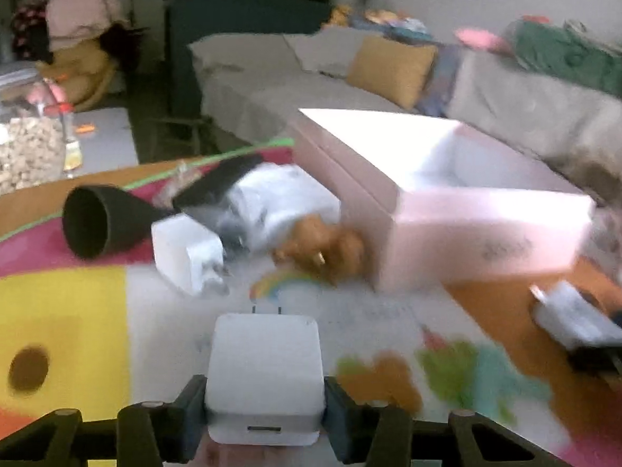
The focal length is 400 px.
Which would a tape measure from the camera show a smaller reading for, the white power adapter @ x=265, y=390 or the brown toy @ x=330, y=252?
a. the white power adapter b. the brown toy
a
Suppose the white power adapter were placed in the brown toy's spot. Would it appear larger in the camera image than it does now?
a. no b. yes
a
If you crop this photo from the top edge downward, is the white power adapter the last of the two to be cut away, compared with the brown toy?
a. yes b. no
a
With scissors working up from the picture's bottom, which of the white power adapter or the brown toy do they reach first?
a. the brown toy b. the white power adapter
b
